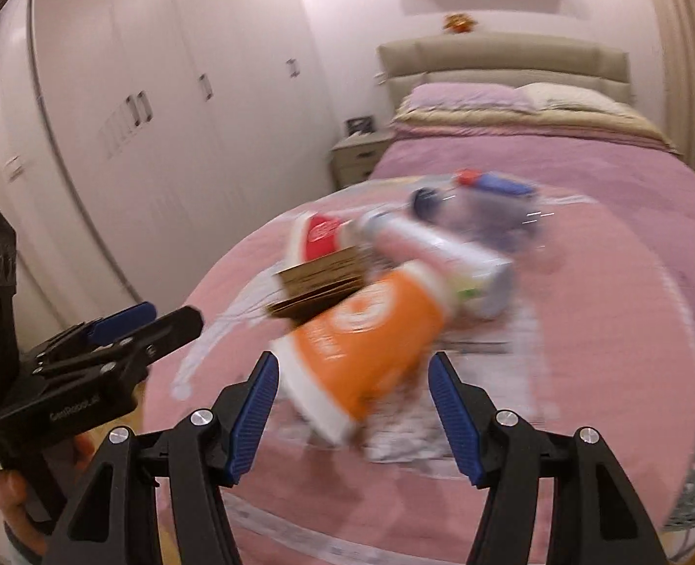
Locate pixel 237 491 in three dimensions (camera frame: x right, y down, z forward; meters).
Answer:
(-0.077, 0.144, 0.162)

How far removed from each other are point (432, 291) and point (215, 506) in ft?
0.560

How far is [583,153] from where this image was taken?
2.885 feet

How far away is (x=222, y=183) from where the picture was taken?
1183mm

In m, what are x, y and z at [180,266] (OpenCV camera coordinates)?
(-0.623, -0.062, 1.007)

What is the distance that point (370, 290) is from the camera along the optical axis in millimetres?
201

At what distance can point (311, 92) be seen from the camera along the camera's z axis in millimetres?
1786

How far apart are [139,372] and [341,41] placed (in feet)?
7.961

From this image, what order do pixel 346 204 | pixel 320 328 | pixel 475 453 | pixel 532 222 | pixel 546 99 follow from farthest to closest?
pixel 546 99 > pixel 346 204 > pixel 532 222 > pixel 320 328 > pixel 475 453

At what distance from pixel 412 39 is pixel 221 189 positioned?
1573 millimetres

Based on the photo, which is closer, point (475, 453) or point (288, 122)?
point (475, 453)

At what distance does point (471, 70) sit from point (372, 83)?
2.458ft

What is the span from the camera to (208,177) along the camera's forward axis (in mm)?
1103

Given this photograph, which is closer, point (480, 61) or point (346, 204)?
point (346, 204)

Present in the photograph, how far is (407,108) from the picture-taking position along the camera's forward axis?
4.619 ft

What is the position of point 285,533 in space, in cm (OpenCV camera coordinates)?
(-3.9, 15.2, 13.4)

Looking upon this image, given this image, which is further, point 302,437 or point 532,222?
point 532,222

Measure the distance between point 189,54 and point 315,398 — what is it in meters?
1.408

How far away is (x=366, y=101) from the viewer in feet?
6.553

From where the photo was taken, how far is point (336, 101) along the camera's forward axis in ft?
6.766

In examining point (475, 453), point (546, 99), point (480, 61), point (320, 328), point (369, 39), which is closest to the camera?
point (475, 453)

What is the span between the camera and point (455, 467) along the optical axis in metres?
0.144

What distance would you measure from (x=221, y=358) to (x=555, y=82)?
2.184m
